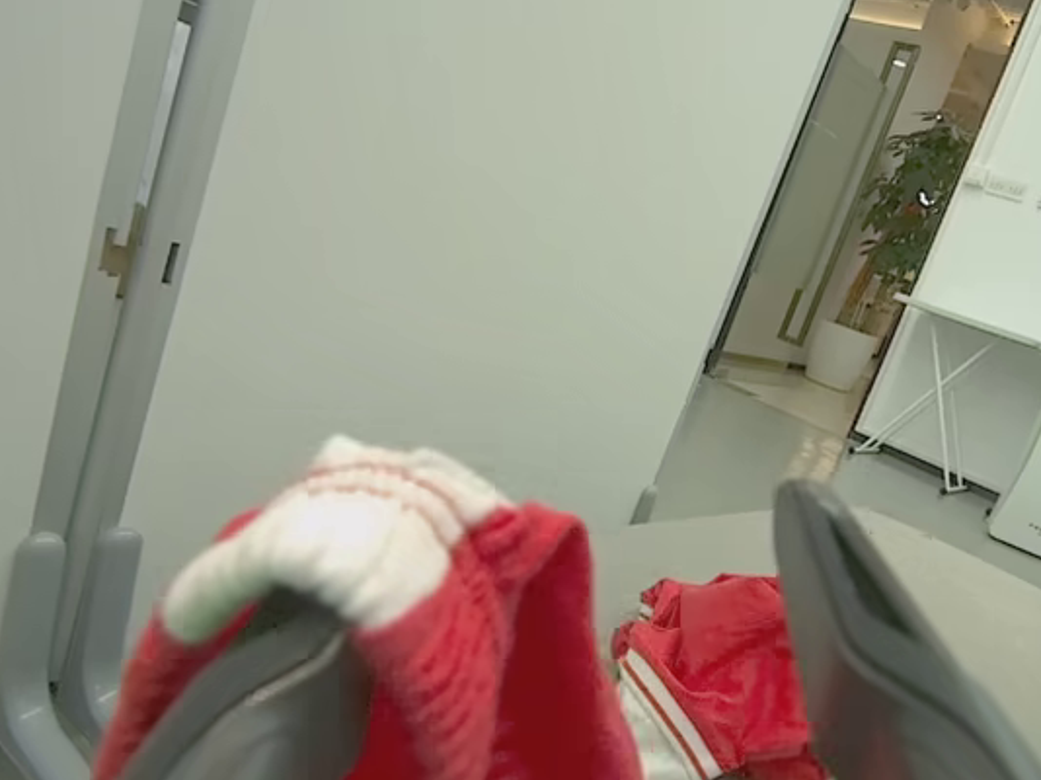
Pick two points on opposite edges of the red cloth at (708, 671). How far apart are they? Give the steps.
Real size ≈ 11.1 cm
Edges: (687, 584), (734, 771)
Size in pixels = √((734 − 687)² + (771 − 584)²) = 193 px
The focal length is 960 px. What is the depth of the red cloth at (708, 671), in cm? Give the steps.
Distance from the camera = focal length × real size ÷ size in pixels = 960 × 11.1 ÷ 193 = 55.2 cm
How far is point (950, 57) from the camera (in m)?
4.373
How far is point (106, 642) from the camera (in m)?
0.855
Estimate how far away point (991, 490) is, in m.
3.897
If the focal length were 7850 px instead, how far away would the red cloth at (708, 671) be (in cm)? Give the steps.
Distance from the camera = focal length × real size ÷ size in pixels = 7850 × 11.1 ÷ 193 = 451.5 cm
